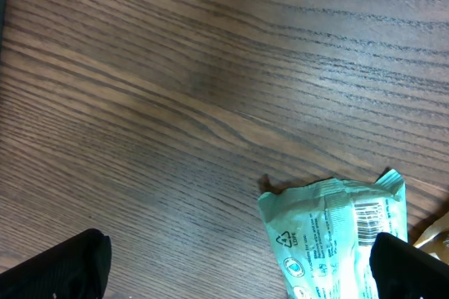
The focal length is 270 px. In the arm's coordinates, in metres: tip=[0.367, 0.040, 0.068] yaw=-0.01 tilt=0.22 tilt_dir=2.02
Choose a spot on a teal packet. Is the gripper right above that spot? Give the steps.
Teal packet: pixel (326, 218)
Going straight down, the gripper lands at: (245, 174)
Error right in the picture ≈ 0.045 m
Error up in the picture ≈ -0.016 m
Picture right, in the arm's axes = (cos(yaw), sin(yaw)) = (cos(-0.01), sin(-0.01)) = (1.000, -0.010)
Picture up, in the arm's axes = (-sin(yaw), cos(yaw)) = (0.010, 1.000)
Move = error right × picture right + error up × picture up = 0.045 × (1.000, -0.010) + (-0.016) × (0.010, 1.000) = (0.045, -0.016) m
Goal = tip + move = (0.367, 0.040) + (0.045, -0.016) = (0.412, 0.024) m
Distance to move = √(0.045² + (-0.016)²) = 0.048 m
Lined up (within 0.02 m)? 0.048 ≥ 0.02, so no
